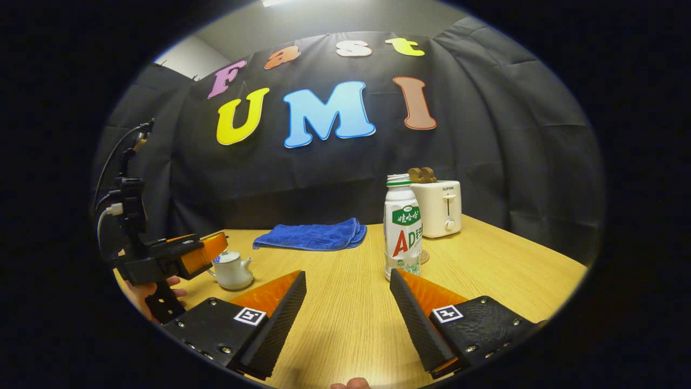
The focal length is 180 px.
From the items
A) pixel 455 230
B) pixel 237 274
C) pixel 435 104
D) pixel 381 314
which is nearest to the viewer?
pixel 381 314

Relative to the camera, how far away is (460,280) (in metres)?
0.21

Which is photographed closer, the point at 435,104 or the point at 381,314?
the point at 381,314

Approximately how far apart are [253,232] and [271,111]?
593mm

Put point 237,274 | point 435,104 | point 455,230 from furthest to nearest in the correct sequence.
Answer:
1. point 435,104
2. point 455,230
3. point 237,274

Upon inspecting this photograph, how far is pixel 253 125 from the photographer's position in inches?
24.01

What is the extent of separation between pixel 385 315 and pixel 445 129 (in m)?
0.75

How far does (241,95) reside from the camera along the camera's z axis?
0.60m

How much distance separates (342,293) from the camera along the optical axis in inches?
9.56

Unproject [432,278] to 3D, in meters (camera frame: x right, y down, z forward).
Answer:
(0.151, 0.158, 0.244)

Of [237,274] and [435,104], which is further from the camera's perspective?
[435,104]

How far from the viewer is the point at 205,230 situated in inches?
24.99

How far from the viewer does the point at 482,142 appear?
55.4cm

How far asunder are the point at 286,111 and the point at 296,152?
21.1 cm

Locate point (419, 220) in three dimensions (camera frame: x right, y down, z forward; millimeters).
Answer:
(108, 36, 238)

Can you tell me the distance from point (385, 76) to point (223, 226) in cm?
108.8

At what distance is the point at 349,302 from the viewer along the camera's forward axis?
0.713 feet

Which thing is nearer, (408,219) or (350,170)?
(408,219)

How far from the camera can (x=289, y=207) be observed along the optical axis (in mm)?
657

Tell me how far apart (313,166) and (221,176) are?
460 millimetres

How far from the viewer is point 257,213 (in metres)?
0.67

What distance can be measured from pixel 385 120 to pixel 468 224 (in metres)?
0.53

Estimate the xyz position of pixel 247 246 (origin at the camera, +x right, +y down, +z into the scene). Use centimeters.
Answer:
(-33.0, 18.0, 48.8)
